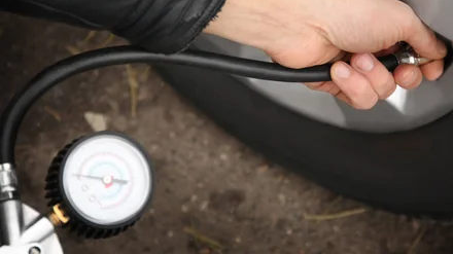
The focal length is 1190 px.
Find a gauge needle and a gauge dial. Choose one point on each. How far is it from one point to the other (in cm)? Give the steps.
Gauge needle: pixel (103, 179), depth ≈ 90.3 cm
Gauge dial: pixel (103, 180), depth ≈ 90.3 cm
Difference in the image plane ≈ 0.1 cm
Depth difference = 90.3 - 90.3 = 0.0 cm
Straight-line distance = √(difference in the image plane² + depth difference²) = √(0.1² + 0.0²) = 0.1 cm
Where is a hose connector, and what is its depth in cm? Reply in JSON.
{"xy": [411, 58], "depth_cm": 90.0}
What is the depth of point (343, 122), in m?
1.007
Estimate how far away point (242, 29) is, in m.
0.860
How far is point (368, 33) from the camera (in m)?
0.890
